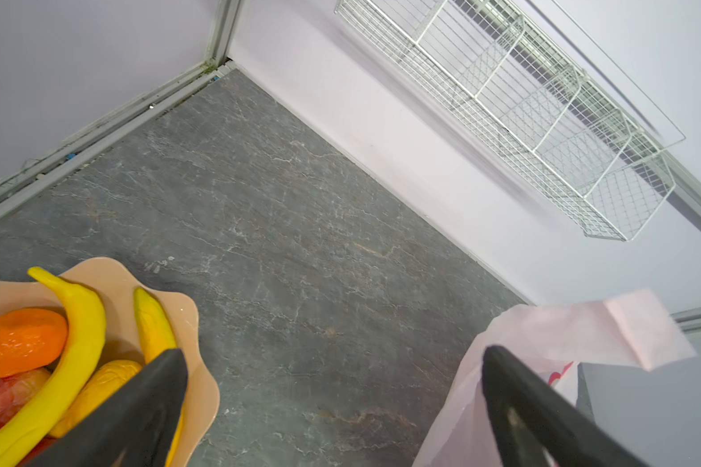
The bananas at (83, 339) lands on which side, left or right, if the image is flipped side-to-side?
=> right
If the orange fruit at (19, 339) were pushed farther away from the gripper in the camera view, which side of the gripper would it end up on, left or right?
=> left
